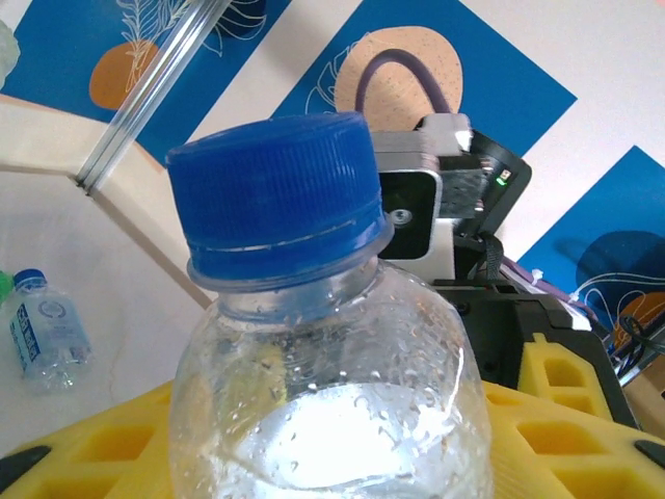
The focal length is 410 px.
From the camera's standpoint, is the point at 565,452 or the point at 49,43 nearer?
the point at 565,452

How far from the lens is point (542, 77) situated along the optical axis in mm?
711

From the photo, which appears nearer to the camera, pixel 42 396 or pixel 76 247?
pixel 42 396

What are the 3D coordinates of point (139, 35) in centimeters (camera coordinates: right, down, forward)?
(-35.8, -39.4, 74.9)

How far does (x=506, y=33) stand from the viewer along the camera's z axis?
71.7cm

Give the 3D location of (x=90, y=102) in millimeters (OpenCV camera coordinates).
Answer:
(-461, -279, 771)

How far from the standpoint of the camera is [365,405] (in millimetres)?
61

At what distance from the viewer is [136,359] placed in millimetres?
579

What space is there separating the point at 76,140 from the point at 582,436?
0.964 m

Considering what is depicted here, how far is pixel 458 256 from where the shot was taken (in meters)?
0.260

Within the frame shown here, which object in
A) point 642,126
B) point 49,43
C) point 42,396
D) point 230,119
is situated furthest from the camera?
point 230,119

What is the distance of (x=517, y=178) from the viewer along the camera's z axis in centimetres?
22.8

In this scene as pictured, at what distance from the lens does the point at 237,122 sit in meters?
0.832

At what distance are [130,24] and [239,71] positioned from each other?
203 millimetres

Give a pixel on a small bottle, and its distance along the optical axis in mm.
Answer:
(42, 331), 443 mm

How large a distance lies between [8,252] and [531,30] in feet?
2.960

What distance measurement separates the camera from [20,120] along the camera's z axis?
26.91 inches

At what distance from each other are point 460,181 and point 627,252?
745 millimetres

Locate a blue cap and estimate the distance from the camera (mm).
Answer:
(275, 191), 59 mm
